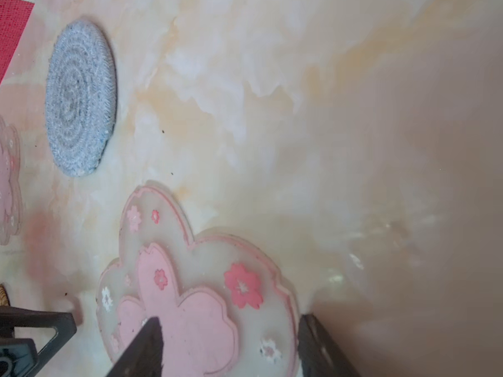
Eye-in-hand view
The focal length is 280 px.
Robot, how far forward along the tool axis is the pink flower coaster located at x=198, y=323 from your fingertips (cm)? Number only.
2.6
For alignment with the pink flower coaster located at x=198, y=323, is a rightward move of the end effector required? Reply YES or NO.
NO
